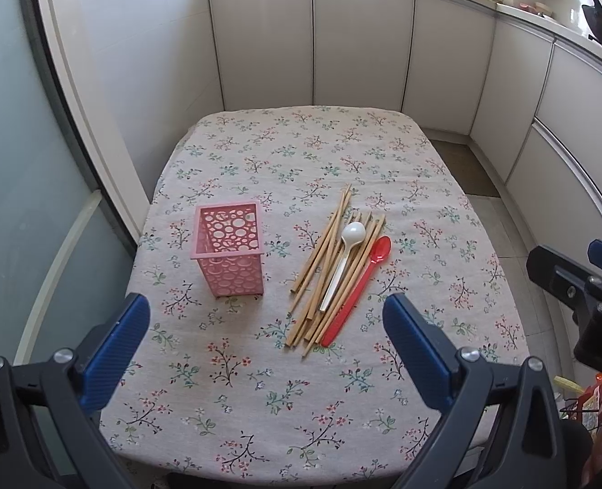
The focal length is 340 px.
Operator: Could you work out the distance between the spot at pixel (454, 198) and the spot at pixel (64, 111) in m?
Robot: 0.627 meters
Operator: how far away is the spot at pixel (435, 108) from the camera in this shot
(Unit: m)
Robot: 1.032 meters
Operator: Can you tell if the spot at pixel (369, 150) is closer to the camera than the spot at pixel (273, 422)? Answer yes or no.
Robot: No
Operator: Give the depth of the spot at pixel (454, 198) relative to the camera. (Unit: m)
Robot: 0.481 meters
Operator: What depth would a depth sensor at the camera report for the spot at pixel (64, 111) in m?
Robot: 0.193 meters
Operator: Estimate how far from the lens the spot at pixel (388, 426) is. (Unit: m)
Robot: 0.255 meters
